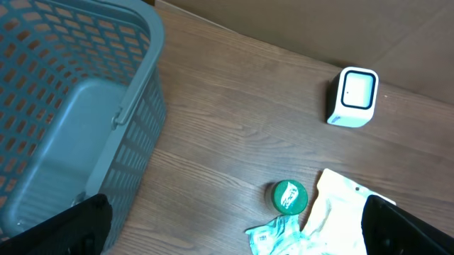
the jar physical width (centimeters): 8.7
the jar camera depth (centimeters): 43.4
the grey basket depth (centimeters): 53.1
